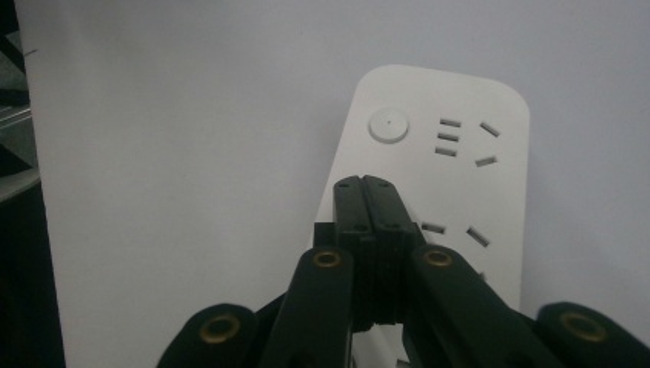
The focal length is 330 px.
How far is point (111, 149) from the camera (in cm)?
17.1
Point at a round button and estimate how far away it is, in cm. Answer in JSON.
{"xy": [388, 120], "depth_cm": 12.7}
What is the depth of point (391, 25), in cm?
19.5
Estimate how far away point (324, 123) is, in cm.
16.9
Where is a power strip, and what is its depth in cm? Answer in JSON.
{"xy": [434, 137], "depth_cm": 12.4}
